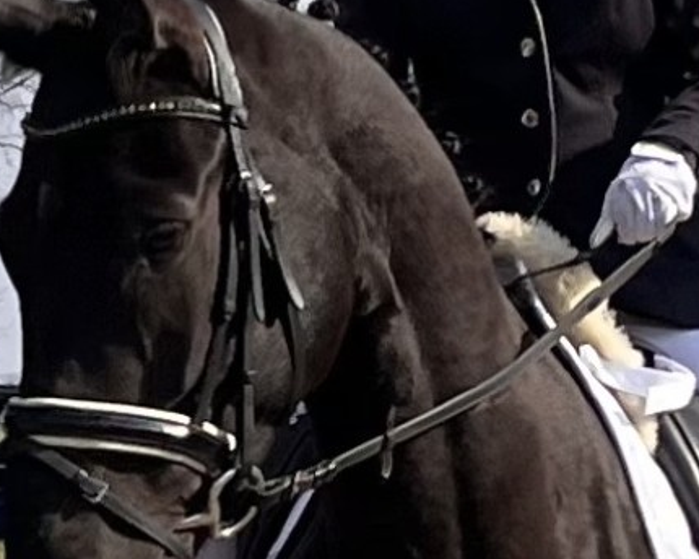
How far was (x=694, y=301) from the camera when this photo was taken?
16.3 ft

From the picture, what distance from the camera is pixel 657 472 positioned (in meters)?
4.64

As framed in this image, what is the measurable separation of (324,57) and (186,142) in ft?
1.47

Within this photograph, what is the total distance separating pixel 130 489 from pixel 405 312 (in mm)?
724

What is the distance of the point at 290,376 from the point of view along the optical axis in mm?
3798

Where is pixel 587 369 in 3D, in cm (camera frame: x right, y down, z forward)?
(47, 18, 466)

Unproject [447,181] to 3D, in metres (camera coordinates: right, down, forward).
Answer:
(0.18, -0.18, 4.25)

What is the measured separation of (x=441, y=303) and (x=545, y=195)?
0.77 metres

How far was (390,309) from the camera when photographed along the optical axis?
409 cm

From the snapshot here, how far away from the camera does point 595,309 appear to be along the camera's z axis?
471cm

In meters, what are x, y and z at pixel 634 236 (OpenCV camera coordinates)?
(0.55, -0.08, 4.58)

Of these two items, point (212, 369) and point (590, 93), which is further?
point (590, 93)

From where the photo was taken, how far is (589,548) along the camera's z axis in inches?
171

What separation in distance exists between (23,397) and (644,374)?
1.59m

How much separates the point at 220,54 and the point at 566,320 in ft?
3.43

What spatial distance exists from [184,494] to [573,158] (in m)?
1.55

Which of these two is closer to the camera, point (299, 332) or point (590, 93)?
point (299, 332)

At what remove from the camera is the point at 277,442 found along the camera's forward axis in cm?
443

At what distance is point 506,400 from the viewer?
429 cm

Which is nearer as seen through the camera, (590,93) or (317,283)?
(317,283)

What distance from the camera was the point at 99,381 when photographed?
358 cm
